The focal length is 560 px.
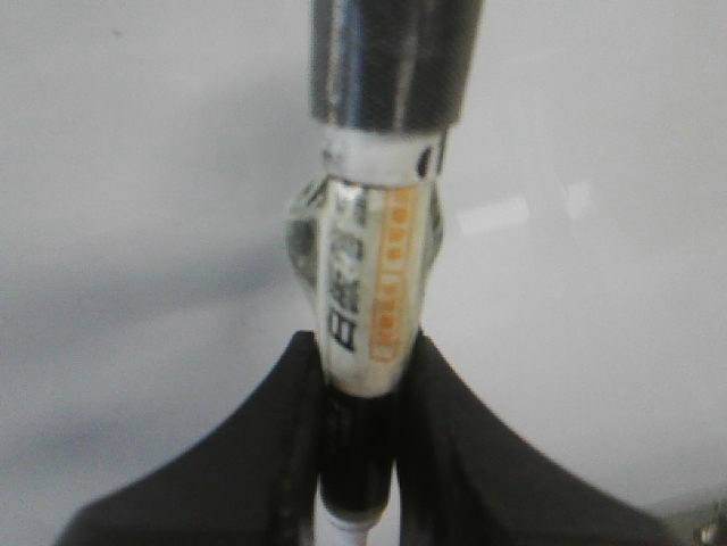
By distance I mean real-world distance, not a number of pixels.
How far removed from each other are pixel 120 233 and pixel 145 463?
4.51 inches

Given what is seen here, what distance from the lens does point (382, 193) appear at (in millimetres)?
79

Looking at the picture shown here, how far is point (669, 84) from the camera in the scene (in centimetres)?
16.4

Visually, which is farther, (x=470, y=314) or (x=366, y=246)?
(x=470, y=314)

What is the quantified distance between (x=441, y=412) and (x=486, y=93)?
3.95 inches

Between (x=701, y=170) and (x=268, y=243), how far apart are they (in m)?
0.145

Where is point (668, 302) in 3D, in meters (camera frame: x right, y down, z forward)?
(0.122, 0.022, 0.226)

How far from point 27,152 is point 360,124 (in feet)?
0.366

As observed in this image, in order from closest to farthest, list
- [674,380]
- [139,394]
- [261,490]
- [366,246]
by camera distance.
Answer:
[261,490]
[366,246]
[139,394]
[674,380]

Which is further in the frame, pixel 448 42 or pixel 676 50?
pixel 676 50

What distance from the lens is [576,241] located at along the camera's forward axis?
19.7cm

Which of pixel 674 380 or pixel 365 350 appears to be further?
pixel 674 380

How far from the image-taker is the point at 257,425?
8.0 centimetres

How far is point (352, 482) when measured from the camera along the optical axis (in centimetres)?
11.0

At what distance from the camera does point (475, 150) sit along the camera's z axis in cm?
16.7

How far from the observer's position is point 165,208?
0.526ft

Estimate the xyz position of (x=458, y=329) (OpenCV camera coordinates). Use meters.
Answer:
(0.036, 0.031, 0.214)

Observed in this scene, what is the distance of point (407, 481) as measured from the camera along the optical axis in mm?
100

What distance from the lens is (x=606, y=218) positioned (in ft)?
0.631

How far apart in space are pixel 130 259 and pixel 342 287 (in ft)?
0.342

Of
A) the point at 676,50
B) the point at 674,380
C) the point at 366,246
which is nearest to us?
the point at 366,246

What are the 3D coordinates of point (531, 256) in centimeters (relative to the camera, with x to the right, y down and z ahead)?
(5.9, 0.3, 19.7)

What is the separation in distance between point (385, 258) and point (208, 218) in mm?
94
